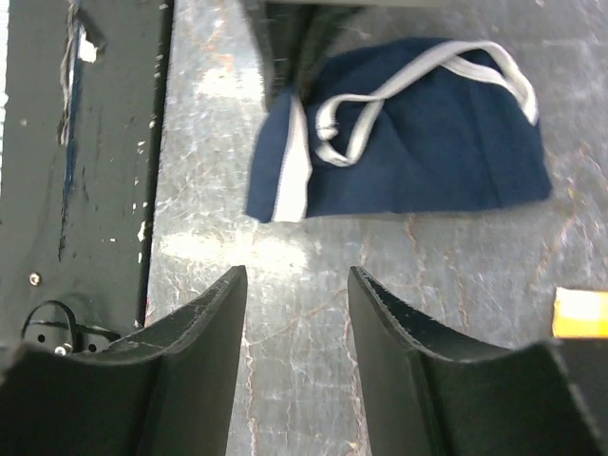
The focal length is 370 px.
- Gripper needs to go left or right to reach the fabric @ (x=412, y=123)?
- right
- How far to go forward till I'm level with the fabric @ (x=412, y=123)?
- approximately 101 mm
